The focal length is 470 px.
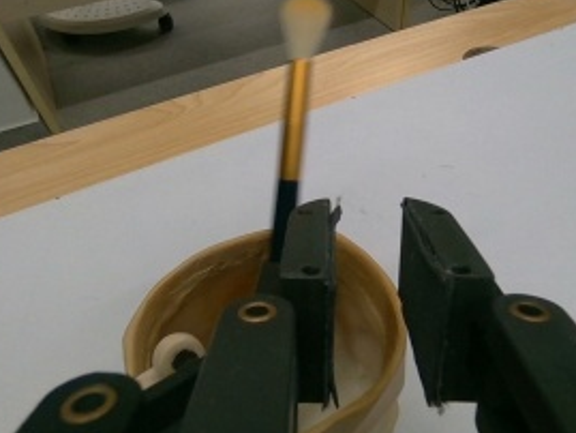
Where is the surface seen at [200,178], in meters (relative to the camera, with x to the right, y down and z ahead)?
(-0.052, -0.023, 0.283)

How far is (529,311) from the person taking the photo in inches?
2.62

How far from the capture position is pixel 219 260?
148 millimetres

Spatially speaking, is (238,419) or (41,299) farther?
(41,299)

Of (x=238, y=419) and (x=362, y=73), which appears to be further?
(x=362, y=73)

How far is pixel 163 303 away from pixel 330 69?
29.9 centimetres

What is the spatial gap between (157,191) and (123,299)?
0.072 m

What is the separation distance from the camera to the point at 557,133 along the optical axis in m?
0.284

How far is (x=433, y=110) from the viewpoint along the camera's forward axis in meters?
0.309

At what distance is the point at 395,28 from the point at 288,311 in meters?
1.725

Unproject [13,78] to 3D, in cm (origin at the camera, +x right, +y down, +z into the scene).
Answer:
(-69.3, -35.1, 121.8)

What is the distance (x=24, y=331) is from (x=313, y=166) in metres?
0.172

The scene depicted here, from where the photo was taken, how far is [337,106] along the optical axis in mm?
322

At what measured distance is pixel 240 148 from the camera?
29.8 cm

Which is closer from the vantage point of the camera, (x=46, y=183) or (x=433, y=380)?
(x=433, y=380)

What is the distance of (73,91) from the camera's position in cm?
151.5

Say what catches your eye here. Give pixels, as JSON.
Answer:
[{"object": "brush", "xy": [294, 93]}]

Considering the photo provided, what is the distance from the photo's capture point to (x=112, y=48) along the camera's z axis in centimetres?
167.7
